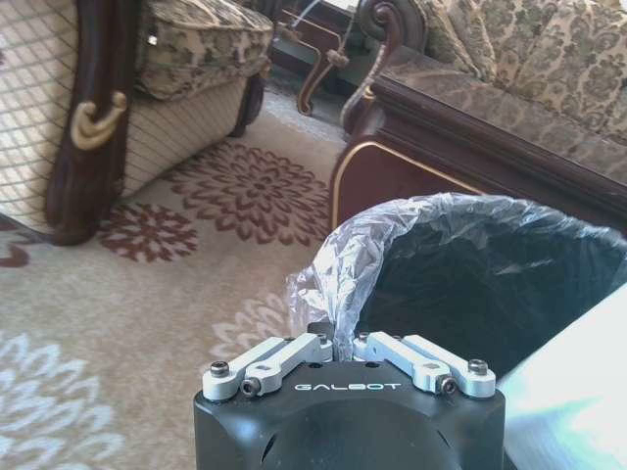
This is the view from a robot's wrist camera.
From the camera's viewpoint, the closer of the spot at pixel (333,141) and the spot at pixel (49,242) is the spot at pixel (49,242).
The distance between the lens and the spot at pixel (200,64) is 793 mm.
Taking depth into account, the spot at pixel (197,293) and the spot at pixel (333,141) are 1219 mm apart.
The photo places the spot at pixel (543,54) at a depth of 2019 mm.
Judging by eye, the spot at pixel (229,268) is 883 mm from the camera.
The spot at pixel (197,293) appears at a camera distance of 794 mm.
